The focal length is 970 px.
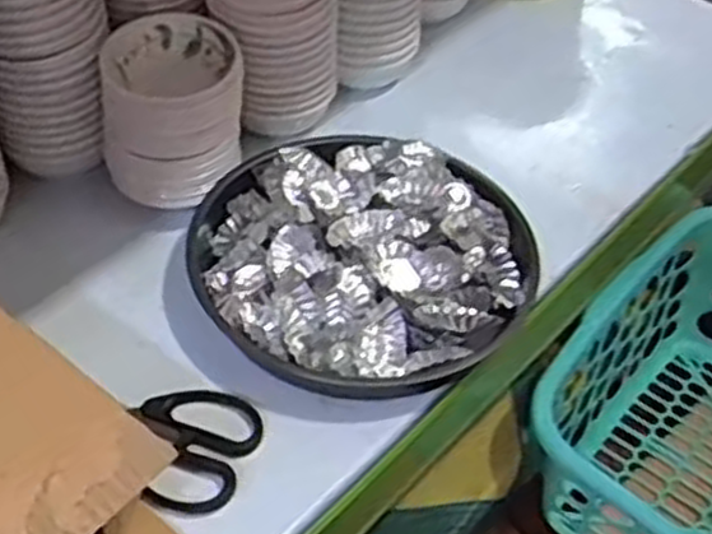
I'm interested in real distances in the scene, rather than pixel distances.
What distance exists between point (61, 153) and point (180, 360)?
169 mm

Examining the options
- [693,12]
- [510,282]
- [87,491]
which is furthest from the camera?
[693,12]

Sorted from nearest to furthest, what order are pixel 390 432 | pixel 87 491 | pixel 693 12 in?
pixel 87 491 → pixel 390 432 → pixel 693 12

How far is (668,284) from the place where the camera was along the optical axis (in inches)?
32.06

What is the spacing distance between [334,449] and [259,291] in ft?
0.367

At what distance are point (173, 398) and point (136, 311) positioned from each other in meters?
0.080

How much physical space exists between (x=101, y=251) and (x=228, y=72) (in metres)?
0.144

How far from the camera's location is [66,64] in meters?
0.608

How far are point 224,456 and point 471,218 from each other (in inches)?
8.82

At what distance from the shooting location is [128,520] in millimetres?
501

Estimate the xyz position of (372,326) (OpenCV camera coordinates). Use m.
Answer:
(0.010, 0.035, 0.568)

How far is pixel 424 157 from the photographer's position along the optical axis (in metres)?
0.647

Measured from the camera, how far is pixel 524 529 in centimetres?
100.4

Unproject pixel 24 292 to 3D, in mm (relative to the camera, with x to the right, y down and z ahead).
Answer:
(-212, 16, 623)

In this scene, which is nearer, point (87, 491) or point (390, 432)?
point (87, 491)

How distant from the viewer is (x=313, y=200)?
0.623 meters

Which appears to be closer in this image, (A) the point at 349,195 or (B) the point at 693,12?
(A) the point at 349,195

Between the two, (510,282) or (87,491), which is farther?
(510,282)

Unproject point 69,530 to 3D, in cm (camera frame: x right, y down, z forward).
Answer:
(-12.2, 11.3, 41.6)

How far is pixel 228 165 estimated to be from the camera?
2.181ft

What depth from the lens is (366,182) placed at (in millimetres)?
632

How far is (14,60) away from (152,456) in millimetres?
279

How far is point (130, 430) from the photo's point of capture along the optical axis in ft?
1.492
